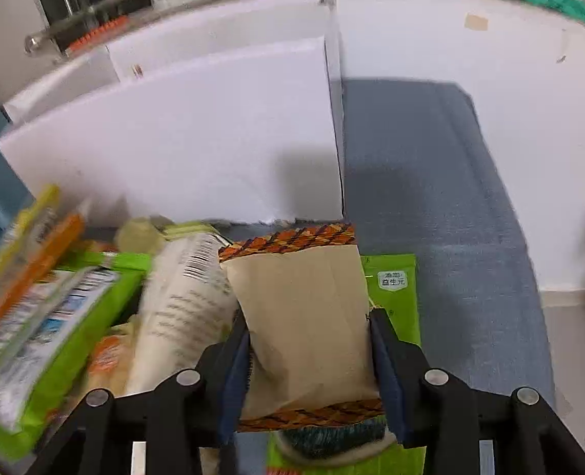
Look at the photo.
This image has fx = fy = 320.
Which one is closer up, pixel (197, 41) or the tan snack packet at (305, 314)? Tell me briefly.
Going with the tan snack packet at (305, 314).
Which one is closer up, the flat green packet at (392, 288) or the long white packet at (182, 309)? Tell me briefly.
Going with the long white packet.
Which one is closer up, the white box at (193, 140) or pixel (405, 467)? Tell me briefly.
Going with pixel (405, 467).
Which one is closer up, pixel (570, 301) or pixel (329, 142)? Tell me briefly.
Going with pixel (329, 142).
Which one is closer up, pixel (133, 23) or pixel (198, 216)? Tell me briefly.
Going with pixel (198, 216).
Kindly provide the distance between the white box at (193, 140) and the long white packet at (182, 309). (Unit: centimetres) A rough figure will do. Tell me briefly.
9 cm
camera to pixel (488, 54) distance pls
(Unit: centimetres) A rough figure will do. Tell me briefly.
Roughly 27 cm from the viewpoint.
